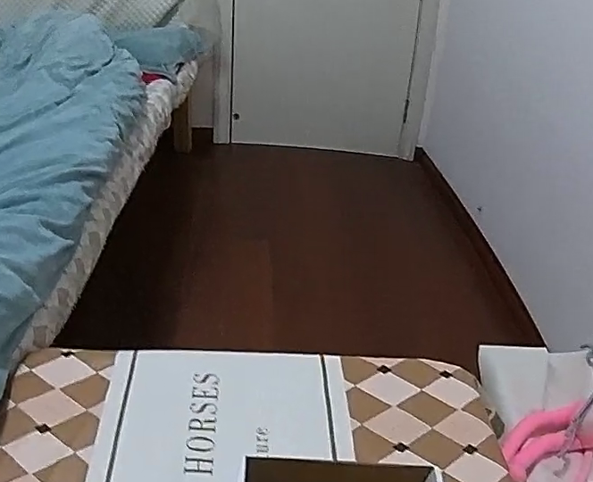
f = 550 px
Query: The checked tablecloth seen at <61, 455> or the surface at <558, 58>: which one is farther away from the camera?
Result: surface at <558, 58>
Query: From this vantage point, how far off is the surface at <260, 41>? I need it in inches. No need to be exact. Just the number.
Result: 90
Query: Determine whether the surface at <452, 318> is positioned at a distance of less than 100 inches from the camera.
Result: yes
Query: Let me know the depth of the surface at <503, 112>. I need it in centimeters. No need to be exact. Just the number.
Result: 169
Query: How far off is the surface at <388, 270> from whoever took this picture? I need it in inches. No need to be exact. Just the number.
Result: 67
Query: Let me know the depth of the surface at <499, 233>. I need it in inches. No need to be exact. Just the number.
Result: 68
